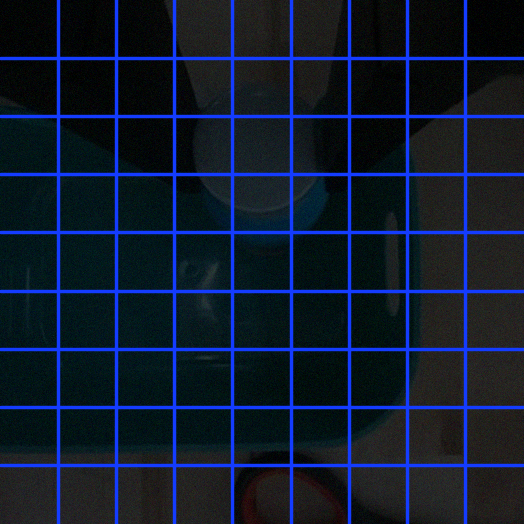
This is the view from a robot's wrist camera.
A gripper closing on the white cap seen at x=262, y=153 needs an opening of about 2.4 cm.
